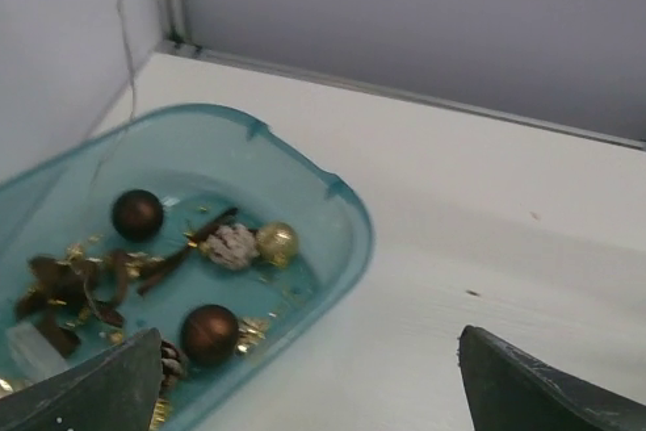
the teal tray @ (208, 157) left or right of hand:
left
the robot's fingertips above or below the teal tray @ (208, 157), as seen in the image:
below
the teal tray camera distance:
48.8 centimeters
